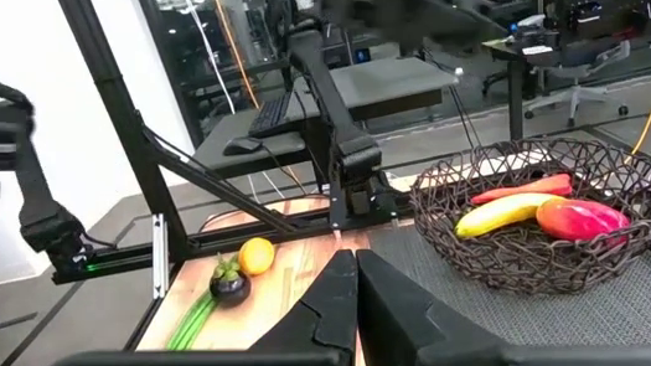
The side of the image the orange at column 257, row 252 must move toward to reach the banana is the right.
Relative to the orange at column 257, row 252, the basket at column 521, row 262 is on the right in the image.
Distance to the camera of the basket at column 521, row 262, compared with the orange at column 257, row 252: closer.
